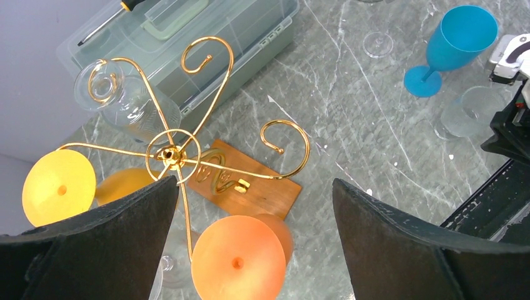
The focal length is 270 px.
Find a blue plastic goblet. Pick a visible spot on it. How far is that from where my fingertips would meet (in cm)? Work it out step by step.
Where the fingertips would meet: pixel (253, 183), depth ≈ 14.9 cm
Blue plastic goblet: pixel (464, 34), depth ≈ 45.6 cm
Forward = object depth - fingertip depth = 45.6 - 14.9 = 30.7 cm
Right of the fingertips ≈ 34.9 cm
Down from the fingertips ≈ -21.8 cm
Straight-line distance = √(forward² + right² + down²) = √(30.7² + 34.9² + (-21.8)²) = 51.3 cm
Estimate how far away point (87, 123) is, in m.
0.670
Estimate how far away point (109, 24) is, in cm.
45.5
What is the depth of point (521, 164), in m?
0.505
